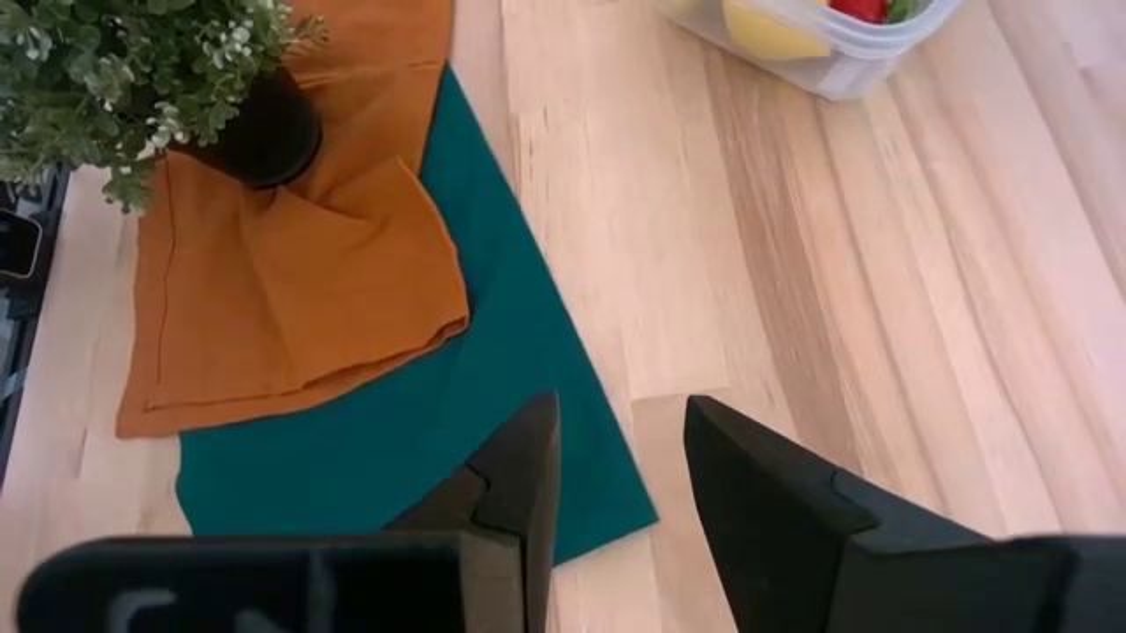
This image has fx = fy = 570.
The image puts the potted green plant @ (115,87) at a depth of 8.1 inches.
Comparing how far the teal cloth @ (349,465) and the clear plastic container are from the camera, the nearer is the clear plastic container.
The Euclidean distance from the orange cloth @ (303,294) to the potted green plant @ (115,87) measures 5.0 inches.
